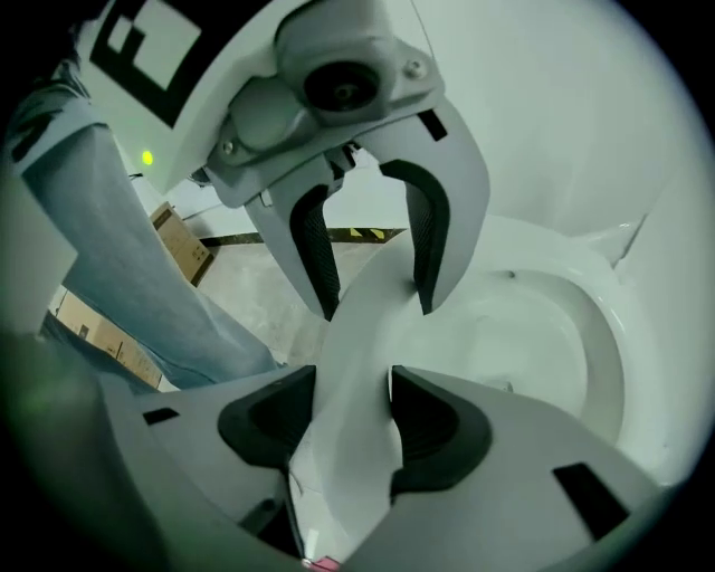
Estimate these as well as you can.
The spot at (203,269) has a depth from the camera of 110 centimetres.
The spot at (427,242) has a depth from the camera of 10 centimetres.
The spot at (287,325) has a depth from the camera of 74 centimetres.
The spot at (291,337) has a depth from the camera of 71 centimetres.
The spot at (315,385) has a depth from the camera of 7 centimetres.
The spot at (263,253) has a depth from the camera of 101 centimetres.
